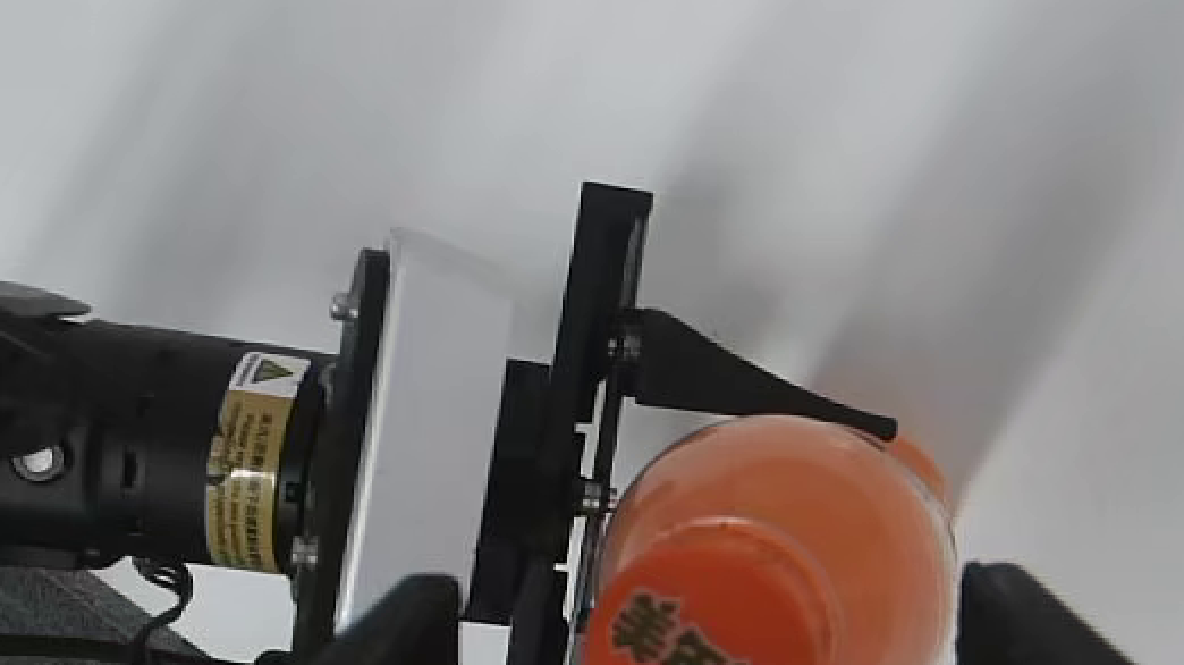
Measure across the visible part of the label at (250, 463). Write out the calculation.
True span ≈ 5.0 cm
Edges: (235, 565), (267, 354)
Span in pixels = √((267 - 235)² + (565 - 354)²) = 213 px
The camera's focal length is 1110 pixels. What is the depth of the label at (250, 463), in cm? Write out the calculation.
Distance = focal length × true span / span in pixels = 1110 × 5.0 / 213 = 26.1 cm
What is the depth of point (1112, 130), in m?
0.346
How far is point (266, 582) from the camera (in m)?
0.413
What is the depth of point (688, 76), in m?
0.380
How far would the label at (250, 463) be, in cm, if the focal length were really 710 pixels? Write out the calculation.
Distance = focal length × true span / span in pixels = 710 × 5.0 / 213 = 16.7 cm
